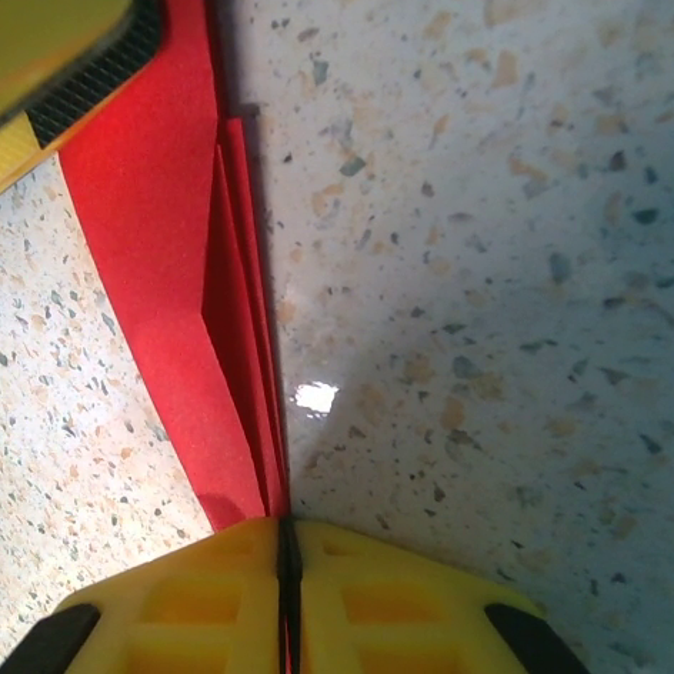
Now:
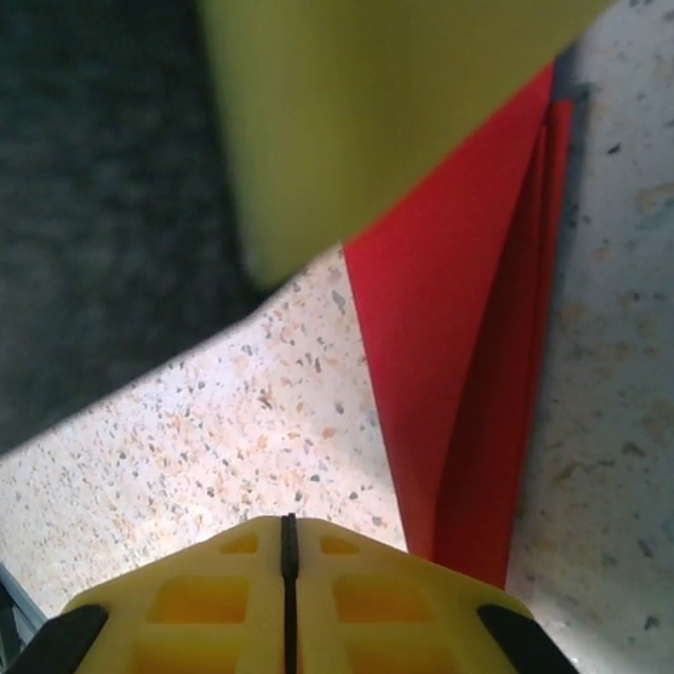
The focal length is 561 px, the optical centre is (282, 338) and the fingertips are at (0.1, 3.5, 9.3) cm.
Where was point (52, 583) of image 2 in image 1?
out of view
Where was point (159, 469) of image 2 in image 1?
out of view
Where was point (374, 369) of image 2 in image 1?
[149, 385]
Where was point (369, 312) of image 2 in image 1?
[131, 329]
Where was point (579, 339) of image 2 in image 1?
[296, 336]
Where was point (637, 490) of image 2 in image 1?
[366, 469]
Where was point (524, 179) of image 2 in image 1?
[212, 194]
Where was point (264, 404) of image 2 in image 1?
[68, 433]
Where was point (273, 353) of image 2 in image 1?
[66, 380]
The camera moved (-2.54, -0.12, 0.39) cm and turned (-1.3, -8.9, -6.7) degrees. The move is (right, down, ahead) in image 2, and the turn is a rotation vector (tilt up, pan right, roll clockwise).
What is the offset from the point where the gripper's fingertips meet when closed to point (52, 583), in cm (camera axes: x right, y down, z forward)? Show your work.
In image 1: out of view, so can't triangulate
Depth ≈ 27.0 cm
Right of the camera ≈ -11.2 cm
Down from the camera ≈ 11.9 cm
Offset = (right, down, depth) − fingertips = (-11.2, 11.9, 27.0) − (0.1, 3.5, 9.3) = (-11.3, 8.4, 17.7) cm
Between the fingers? no
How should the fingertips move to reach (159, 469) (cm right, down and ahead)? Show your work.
In image 1: out of view, so can't triangulate
Depth ≈ 16.5 cm
Right of the camera = (x − centre x) × depth / focal length = (159 − 282) × 16.5 / 561 = -3.6 cm
Down from the camera = (y − centre y) × depth / focal length = (469 − 338) × 16.5 / 561 = 3.9 cm
Offset = (right, down, depth) − fingertips = (-3.6, 3.9, 16.5) − (0.1, 3.5, 9.3) = (-3.7, 0.4, 7.2) cm
Between the fingers? no
